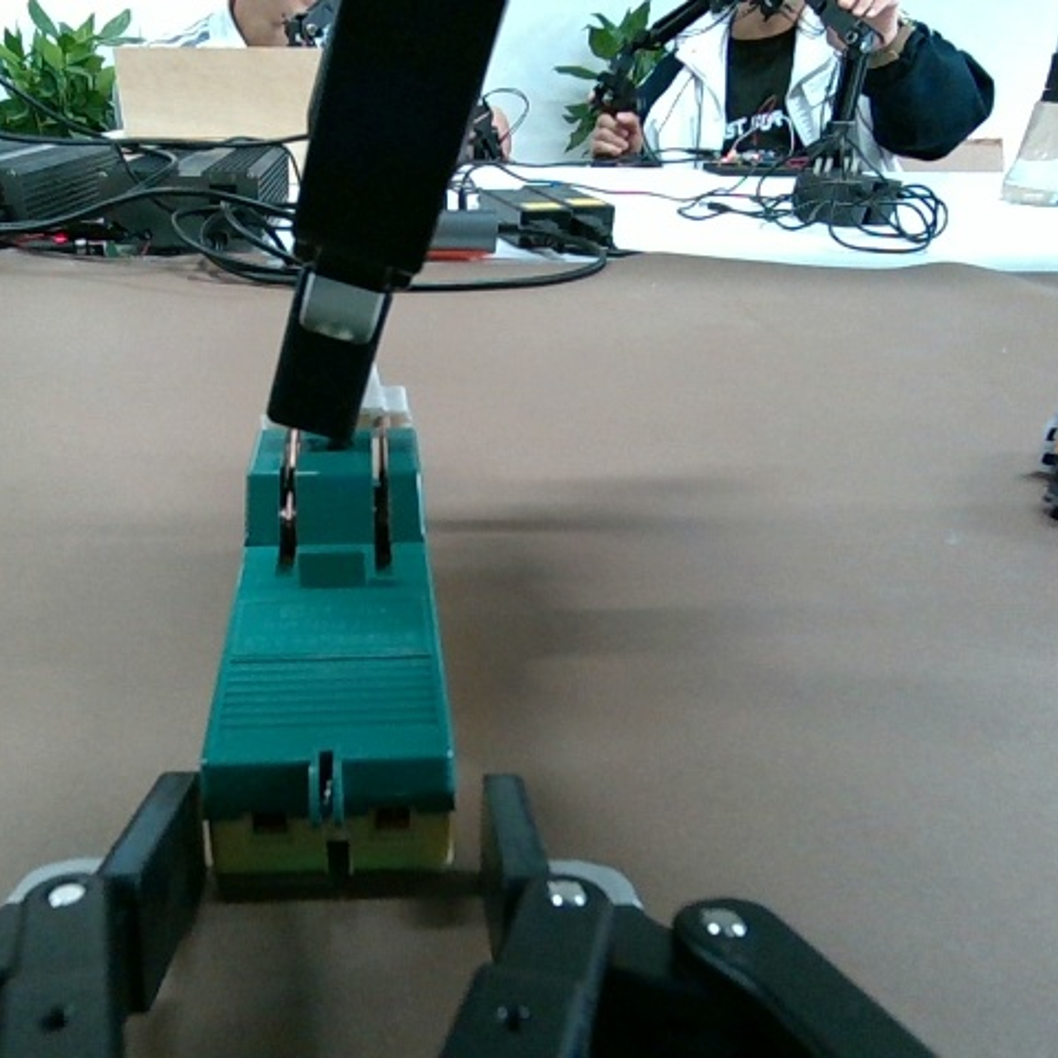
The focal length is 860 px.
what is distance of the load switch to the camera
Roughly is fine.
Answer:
16 centimeters
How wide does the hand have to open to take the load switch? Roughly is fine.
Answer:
4 centimeters
